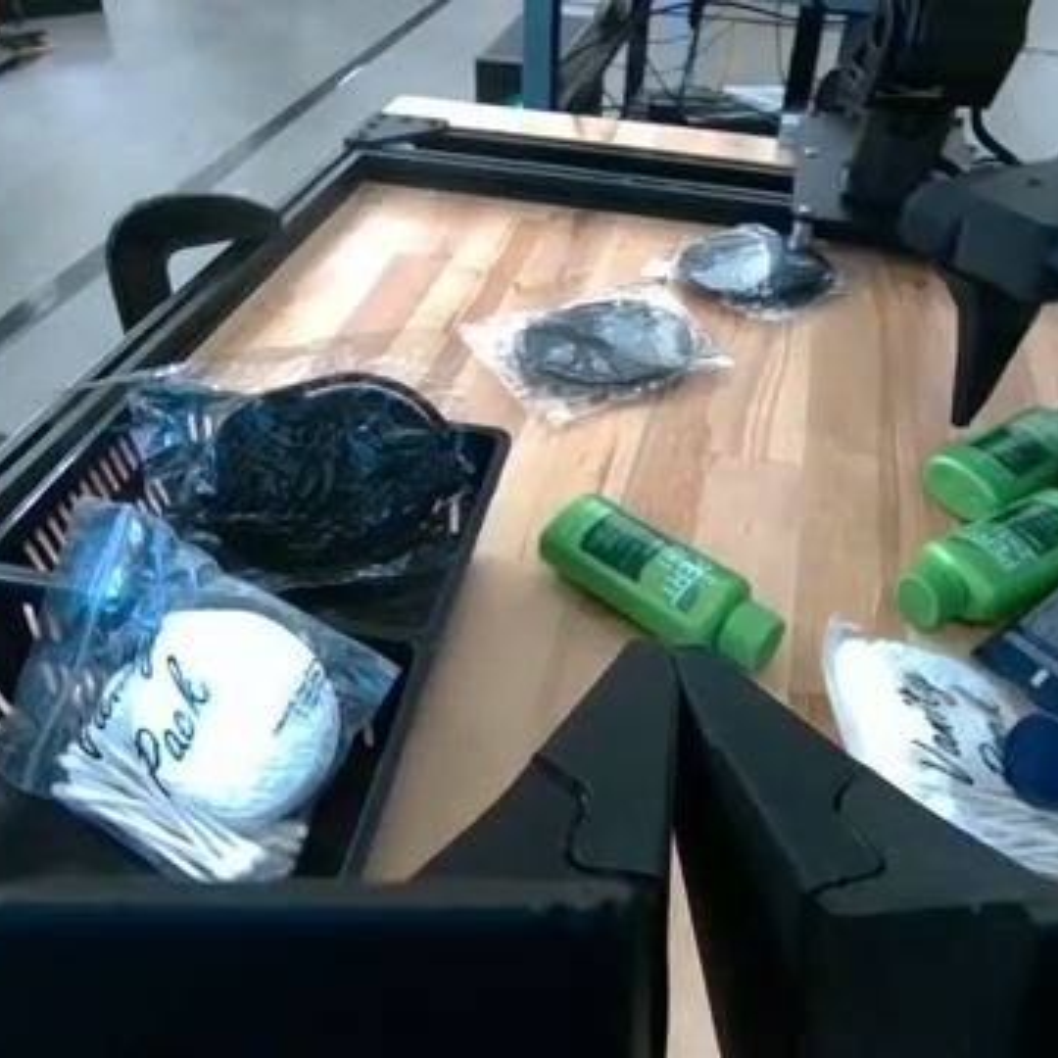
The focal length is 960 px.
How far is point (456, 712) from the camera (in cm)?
34.3
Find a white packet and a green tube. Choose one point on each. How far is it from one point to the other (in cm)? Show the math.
White packet: pixel (927, 715), depth ≈ 30.4 cm
Green tube: pixel (677, 592), depth ≈ 35.9 cm
Offset across the image ≈ 8.3 cm
Depth offset = 35.9 - 30.4 = 5.5 cm
Straight-line distance = sqrt(offset across the image^2 + depth offset^2) = sqrt(8.3^2 + 5.5^2) = 10.0 cm
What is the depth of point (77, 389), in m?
0.458
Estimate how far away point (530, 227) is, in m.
0.657
